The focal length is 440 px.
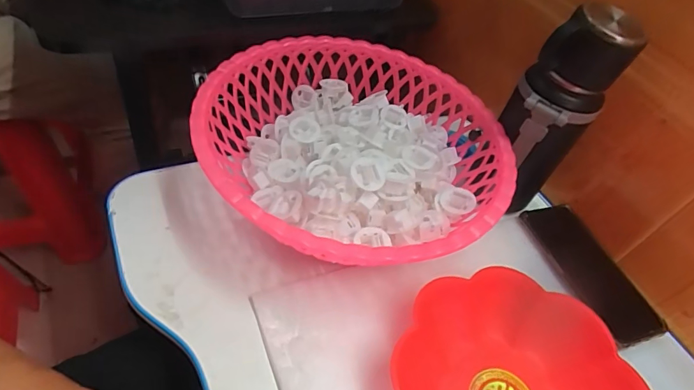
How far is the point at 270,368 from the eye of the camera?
0.354 meters

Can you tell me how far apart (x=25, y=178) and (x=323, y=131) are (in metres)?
0.725

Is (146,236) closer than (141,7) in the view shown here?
Yes

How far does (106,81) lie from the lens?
0.698 meters

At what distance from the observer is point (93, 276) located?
3.314 ft

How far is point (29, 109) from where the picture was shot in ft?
2.328

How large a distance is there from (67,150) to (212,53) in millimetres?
559

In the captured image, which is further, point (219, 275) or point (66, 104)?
point (66, 104)

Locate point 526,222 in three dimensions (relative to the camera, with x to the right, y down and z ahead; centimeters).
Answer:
(20.8, 3.1, 50.5)

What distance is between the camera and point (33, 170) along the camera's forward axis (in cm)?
86.6

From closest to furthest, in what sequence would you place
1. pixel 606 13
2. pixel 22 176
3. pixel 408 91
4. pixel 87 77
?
pixel 606 13, pixel 408 91, pixel 87 77, pixel 22 176

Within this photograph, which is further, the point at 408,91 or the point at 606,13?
the point at 408,91

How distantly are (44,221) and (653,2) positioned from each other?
42.99 inches

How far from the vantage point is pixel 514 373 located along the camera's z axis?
1.254ft

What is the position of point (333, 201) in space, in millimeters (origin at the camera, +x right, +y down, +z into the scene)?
(-12, 5, 374)

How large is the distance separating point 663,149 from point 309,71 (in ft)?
1.268

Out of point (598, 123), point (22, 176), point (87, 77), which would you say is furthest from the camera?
point (22, 176)

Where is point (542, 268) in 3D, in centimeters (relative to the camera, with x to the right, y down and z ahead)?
(20.9, 7.9, 46.7)

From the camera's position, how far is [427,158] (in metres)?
0.429

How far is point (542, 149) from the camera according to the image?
449 mm

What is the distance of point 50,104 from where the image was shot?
0.710 metres

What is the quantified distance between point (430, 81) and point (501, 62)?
161 mm

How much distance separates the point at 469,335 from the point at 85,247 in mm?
951
